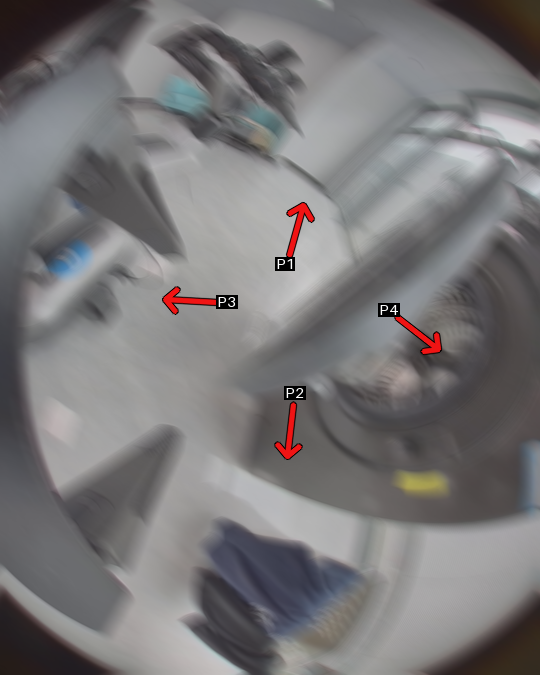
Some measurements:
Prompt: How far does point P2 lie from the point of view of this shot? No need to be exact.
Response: 352 mm

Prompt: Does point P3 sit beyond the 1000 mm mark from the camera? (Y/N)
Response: N

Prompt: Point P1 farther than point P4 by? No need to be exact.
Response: 1365 mm

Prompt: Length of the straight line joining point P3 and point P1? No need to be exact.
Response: 1978 mm

